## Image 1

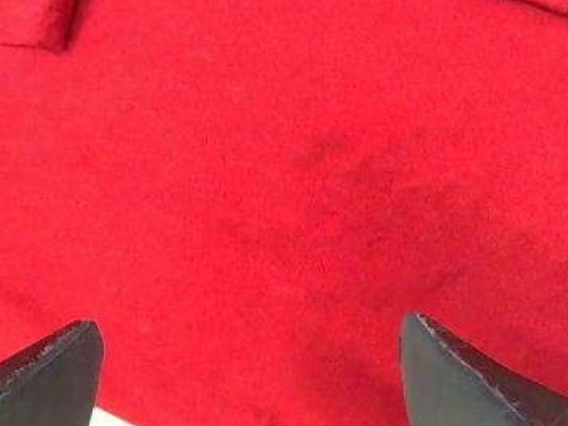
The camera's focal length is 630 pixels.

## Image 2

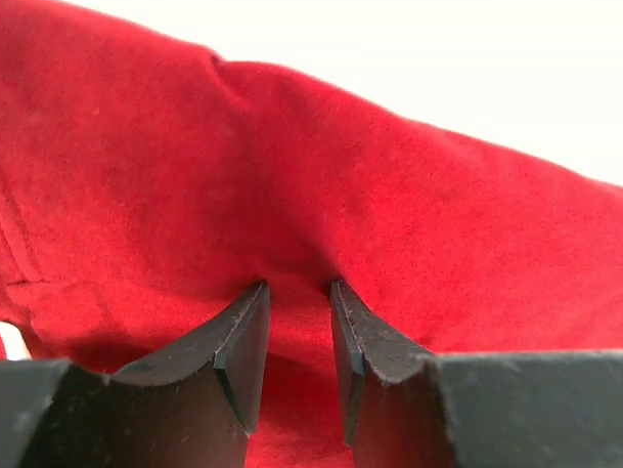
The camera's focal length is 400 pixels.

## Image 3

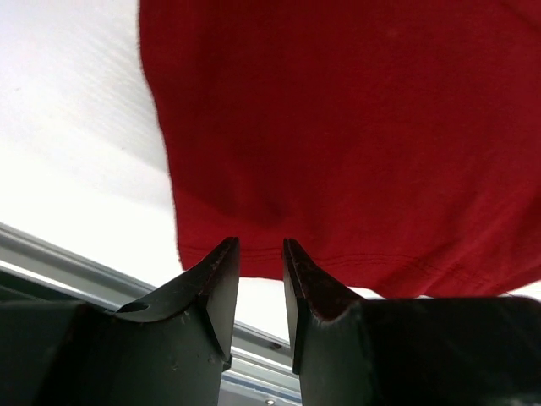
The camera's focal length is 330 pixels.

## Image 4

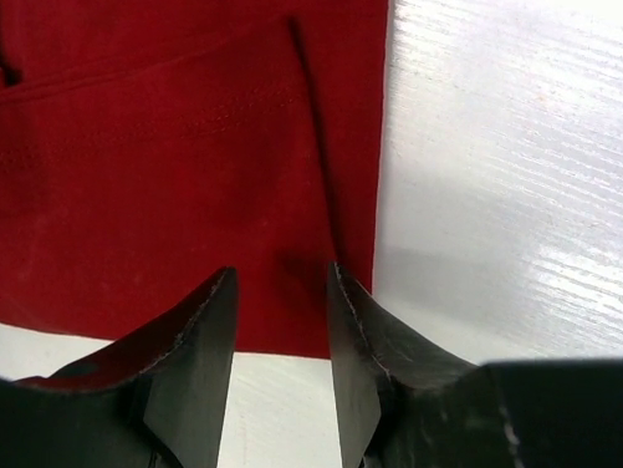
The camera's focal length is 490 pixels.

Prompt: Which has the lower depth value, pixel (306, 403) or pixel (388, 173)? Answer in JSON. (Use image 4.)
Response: {"answer": "pixel (388, 173)"}

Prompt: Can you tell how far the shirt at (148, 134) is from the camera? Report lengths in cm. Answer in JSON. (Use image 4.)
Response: {"answer_cm": 17.2}

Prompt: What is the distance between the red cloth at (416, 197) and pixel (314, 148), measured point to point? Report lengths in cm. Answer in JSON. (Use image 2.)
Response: {"answer_cm": 3.7}

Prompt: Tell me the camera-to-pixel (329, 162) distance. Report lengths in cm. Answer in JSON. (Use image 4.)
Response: {"answer_cm": 16.2}

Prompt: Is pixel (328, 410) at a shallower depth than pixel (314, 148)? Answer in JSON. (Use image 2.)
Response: {"answer": false}

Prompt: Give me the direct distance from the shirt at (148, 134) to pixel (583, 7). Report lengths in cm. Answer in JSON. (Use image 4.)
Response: {"answer_cm": 14.0}

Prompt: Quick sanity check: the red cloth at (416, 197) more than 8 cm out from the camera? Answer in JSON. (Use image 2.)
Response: {"answer": true}

